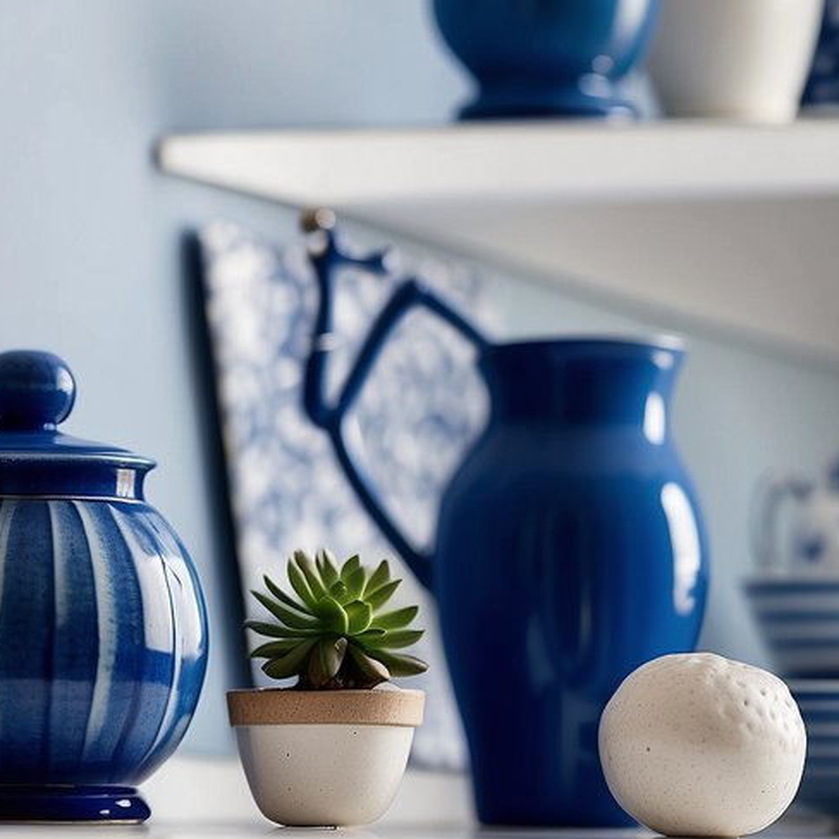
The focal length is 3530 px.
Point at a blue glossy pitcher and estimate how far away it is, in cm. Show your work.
Position in the image: (540, 542)
Endpoints: (324, 212), (611, 824)
Size in the image = sqrt((611 - 324)^2 + (824 - 212)^2) = 676 px
True size: about 27.5 cm
Distance = focal length * true size / size in the image = 3530 * 27.5 / 676 = 143.6 cm
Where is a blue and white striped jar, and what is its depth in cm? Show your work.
Position in the image: (28, 618)
Endpoints: (23, 351), (28, 819)
Size in the image = sqrt((28 - 23)^2 + (819 - 351)^2) = 468 px
True size: about 16.4 cm
Distance = focal length * true size / size in the image = 3530 * 16.4 / 468 = 123.7 cm
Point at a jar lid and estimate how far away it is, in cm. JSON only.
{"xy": [24, 440], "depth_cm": 127.1}
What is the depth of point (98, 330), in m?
1.475
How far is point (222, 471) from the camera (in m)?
1.547
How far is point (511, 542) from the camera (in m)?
1.434
